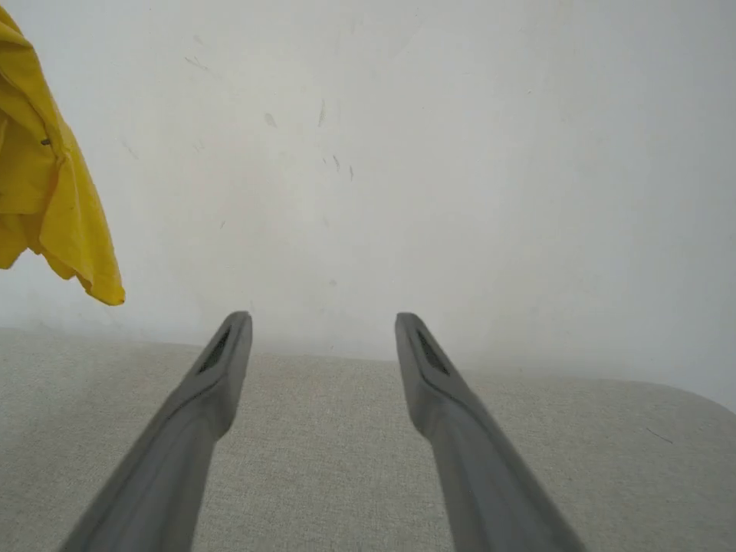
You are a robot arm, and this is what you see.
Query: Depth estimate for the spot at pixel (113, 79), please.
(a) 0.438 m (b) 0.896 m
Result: a
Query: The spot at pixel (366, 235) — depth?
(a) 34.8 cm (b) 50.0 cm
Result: b
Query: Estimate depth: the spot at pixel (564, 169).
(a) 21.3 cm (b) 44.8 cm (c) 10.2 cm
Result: b
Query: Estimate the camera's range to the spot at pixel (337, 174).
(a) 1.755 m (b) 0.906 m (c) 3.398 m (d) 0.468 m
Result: d
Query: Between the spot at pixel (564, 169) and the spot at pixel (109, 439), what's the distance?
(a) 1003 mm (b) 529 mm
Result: b
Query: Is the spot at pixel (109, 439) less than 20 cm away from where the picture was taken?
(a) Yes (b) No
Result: b
